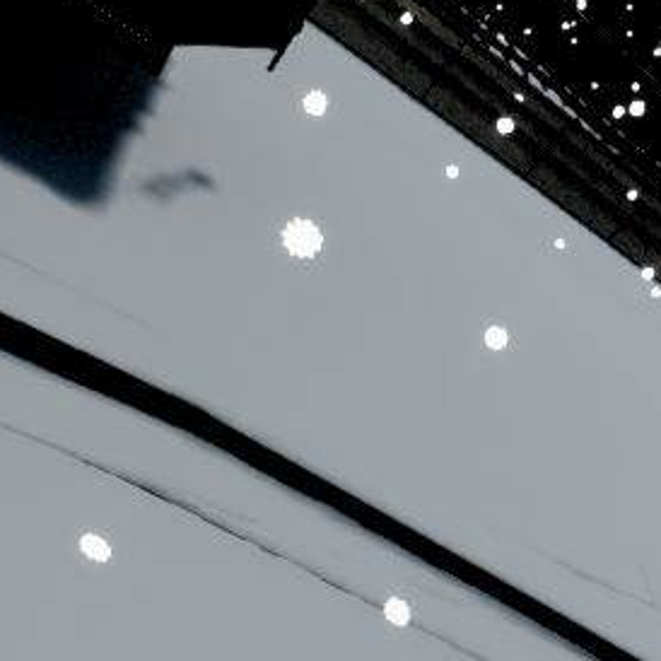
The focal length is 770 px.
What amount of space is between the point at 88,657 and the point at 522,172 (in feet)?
34.8

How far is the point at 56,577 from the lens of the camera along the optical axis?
9.44ft

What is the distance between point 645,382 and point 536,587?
15.2ft

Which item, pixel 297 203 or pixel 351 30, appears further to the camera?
pixel 351 30

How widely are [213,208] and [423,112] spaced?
6.80 m

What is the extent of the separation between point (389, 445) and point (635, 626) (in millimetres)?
1910

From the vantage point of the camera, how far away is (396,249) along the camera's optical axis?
21.6 ft

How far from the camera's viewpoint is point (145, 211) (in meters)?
4.61

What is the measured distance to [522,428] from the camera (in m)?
5.60

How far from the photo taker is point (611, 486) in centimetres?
583

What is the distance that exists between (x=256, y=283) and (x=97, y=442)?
171 centimetres

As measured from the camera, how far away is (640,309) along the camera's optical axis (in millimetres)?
11014

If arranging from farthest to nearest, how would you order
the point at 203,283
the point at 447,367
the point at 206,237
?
the point at 447,367 > the point at 206,237 > the point at 203,283

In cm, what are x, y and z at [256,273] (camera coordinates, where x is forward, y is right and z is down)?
(486, -46, -33)

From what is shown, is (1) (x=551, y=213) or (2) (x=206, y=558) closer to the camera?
(2) (x=206, y=558)

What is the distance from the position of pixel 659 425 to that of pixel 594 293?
7.73 feet

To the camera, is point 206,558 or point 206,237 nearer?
point 206,558

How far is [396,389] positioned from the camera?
4899 millimetres

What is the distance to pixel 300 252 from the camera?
2877 mm

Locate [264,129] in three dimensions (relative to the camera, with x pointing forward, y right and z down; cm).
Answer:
(668, -56, -166)

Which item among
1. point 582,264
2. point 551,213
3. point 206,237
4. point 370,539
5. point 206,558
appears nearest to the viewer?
point 206,558

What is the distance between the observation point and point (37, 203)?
405cm

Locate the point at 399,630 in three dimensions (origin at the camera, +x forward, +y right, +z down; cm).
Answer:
(376, 35, 152)
